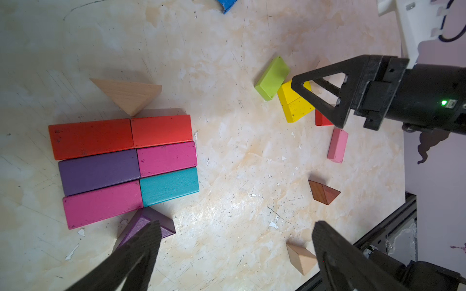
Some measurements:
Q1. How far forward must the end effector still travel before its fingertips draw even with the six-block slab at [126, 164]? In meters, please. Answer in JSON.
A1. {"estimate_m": 0.072}

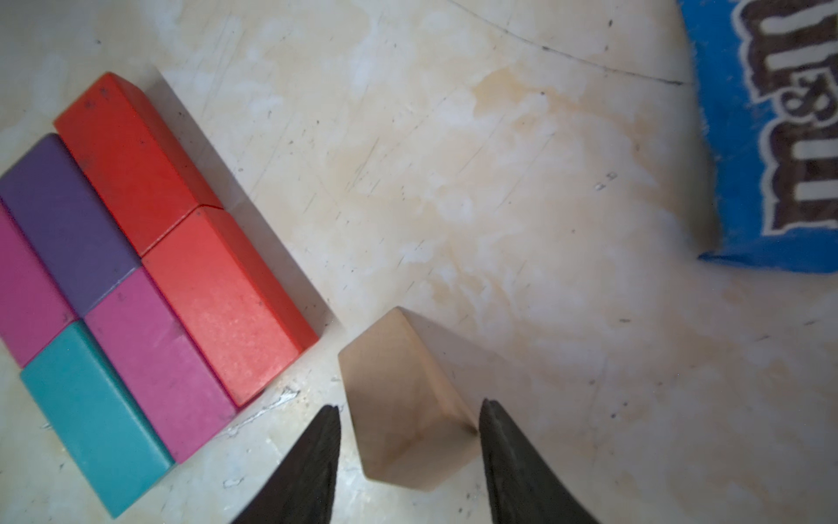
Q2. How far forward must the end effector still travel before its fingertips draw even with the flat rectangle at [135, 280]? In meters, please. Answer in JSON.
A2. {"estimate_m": 0.026}

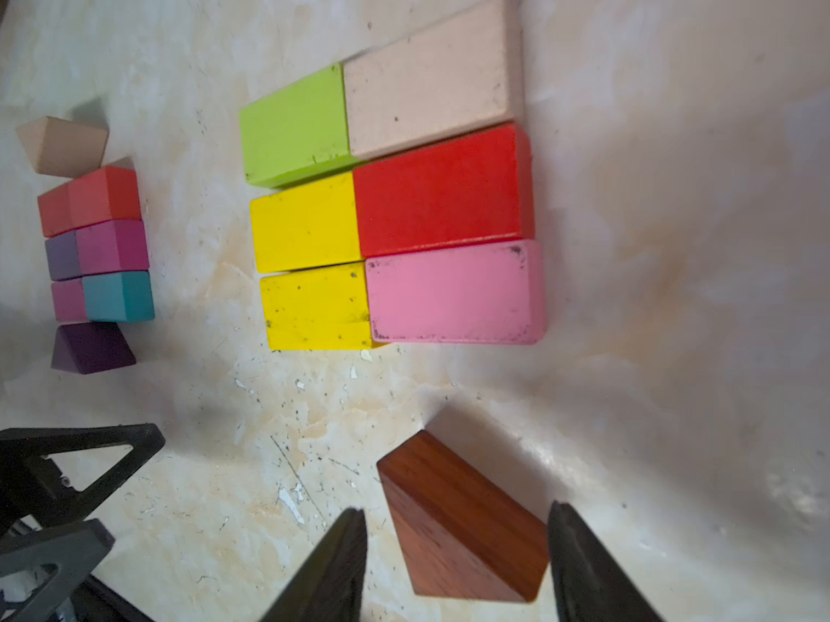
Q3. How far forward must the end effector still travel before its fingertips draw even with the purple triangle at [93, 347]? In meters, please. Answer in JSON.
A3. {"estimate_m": 0.150}

